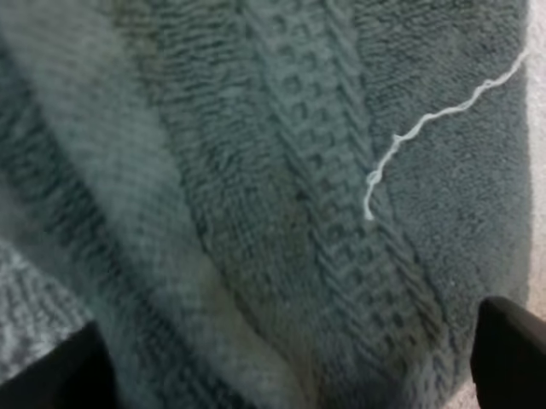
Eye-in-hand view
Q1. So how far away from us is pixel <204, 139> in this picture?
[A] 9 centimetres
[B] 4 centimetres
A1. A

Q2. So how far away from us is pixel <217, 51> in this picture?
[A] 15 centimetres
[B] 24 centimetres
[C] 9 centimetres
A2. C

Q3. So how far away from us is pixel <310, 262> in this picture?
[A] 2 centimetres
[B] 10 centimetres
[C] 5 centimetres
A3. B

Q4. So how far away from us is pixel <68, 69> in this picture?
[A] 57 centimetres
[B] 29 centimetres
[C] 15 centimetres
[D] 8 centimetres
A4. D

